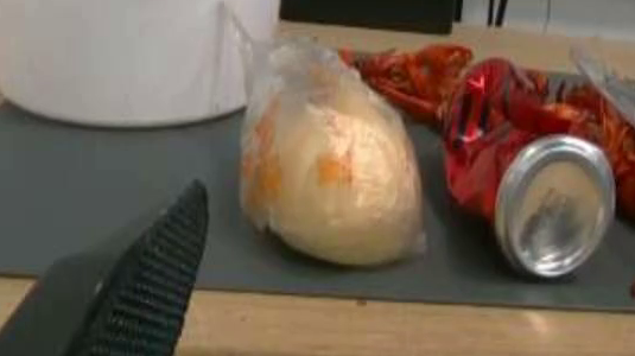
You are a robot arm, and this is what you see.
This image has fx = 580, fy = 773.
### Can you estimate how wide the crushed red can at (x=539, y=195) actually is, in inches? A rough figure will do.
2

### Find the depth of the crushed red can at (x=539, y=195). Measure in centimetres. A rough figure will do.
24

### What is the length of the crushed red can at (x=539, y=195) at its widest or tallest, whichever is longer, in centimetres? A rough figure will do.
11

